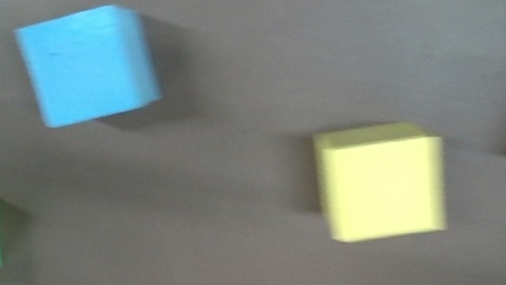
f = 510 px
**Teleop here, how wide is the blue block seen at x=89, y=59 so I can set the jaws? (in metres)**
0.078 m.

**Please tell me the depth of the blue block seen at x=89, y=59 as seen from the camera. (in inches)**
11.7 in.

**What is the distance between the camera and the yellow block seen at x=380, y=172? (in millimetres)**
304 mm.

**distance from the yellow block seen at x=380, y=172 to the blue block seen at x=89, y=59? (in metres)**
0.187 m.

